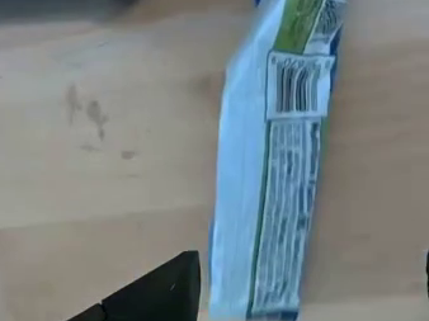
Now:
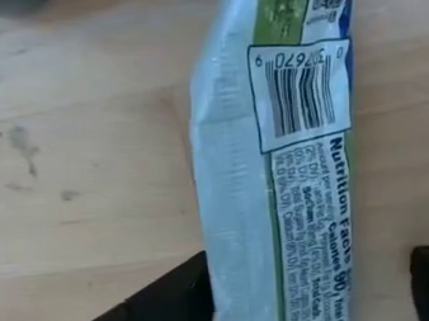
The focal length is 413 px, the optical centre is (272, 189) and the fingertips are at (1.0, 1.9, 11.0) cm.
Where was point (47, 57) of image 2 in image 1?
[121, 49]
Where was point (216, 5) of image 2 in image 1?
[252, 16]
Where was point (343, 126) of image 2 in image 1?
[321, 113]
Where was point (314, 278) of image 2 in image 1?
[284, 217]
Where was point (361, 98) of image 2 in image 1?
[342, 88]
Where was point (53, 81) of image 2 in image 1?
[123, 68]
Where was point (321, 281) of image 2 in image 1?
[288, 220]
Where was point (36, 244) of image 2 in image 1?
[98, 192]
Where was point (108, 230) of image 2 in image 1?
[155, 181]
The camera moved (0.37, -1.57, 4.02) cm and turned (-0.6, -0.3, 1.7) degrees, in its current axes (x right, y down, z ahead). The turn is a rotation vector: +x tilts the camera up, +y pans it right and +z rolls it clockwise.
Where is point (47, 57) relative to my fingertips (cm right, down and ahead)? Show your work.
Same point in image 1: (121, 49)
Lens distortion: small
Corrected for the turn = (121, 49) rotated by (0.6, 0.3, -1.7) degrees = (119, 49)
Parallax in x = 119 − 47 = 72 px
Pixels from centre = 119 − 272 = -153 px
Depth = (focal length × move right − pixels from centre × move ahead) / parallax = (413 × 0.37 − (-153) × 4.02) / 72 = (152.81 − (-615.06)) / 72 = 767.87 / 72 = 10.7 cm
Right of the camera = (x − centre x) × depth / focal length = (47 − 272) × 10.7 / 413 = -5.8 cm
Down from the camera = (y − centre y) × depth / focal length = (57 − 189) × 10.7 / 413 = -3.4 cm
From the fingertips = (right, down, depth) − fingertips = (-5.8, -3.4, 10.7) − (1.0, 1.9, 11.0) = (-6.8, -5.3, -0.3) cm
Between the fingers? no
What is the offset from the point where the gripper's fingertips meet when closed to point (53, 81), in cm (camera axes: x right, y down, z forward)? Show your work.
Same point in image 1: (123, 68)
Lens distortion: small
Corrected for the turn = (123, 68) rotated by (0.6, 0.3, -1.7) degrees = (121, 68)
Parallax in x = 121 − 53 = 68 px
Pixels from centre = 121 − 272 = -151 px
Depth = (focal length × move right − pixels from centre × move ahead) / parallax = (413 × 0.37 − (-151) × 4.02) / 68 = (152.81 − (-607.02)) / 68 = 759.83 / 68 = 11.2 cm
Right of the camera = (x − centre x) × depth / focal length = (53 − 272) × 11.2 / 413 = -5.9 cm
Down from the camera = (y − centre y) × depth / focal length = (81 − 189) × 11.2 / 413 = -2.9 cm
From the fingertips = (right, down, depth) − fingertips = (-5.9, -2.9, 11.2) − (1.0, 1.9, 11.0) = (-6.9, -4.8, 0.2) cm
Between the fingers? no
